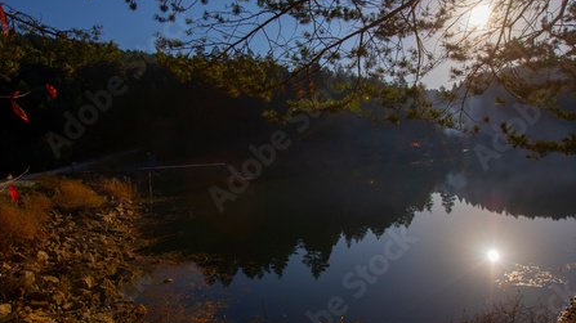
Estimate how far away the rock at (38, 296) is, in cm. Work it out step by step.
Endpoints: (26, 296), (49, 296)
Real span: about 31.0 cm
Apparent span = 49 - 26 = 23 px
Focal length: about 320 px
Depth = focal length * real span / apparent span = 320 * 31.0 / 23 = 431.3 cm
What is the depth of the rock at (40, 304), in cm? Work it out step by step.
Endpoints: (28, 304), (50, 305)
Real span: about 27.9 cm
Apparent span = sqrt((50 - 28)^2 + (305 - 304)^2) = 22 px
Depth = focal length * real span / apparent span = 320 * 27.9 / 22 = 405.8 cm
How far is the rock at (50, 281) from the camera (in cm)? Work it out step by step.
Endpoints: (41, 277), (59, 282)
Real span: about 29.4 cm
Apparent span = sqrt((59 - 41)^2 + (282 - 277)^2) = 19 px
Depth = focal length * real span / apparent span = 320 * 29.4 / 19 = 495.2 cm
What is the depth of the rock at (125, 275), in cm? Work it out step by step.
Endpoints: (116, 272), (133, 276)
Real span: about 36.3 cm
Apparent span = sqrt((133 - 116)^2 + (276 - 272)^2) = 17 px
Depth = focal length * real span / apparent span = 320 * 36.3 / 17 = 683.3 cm
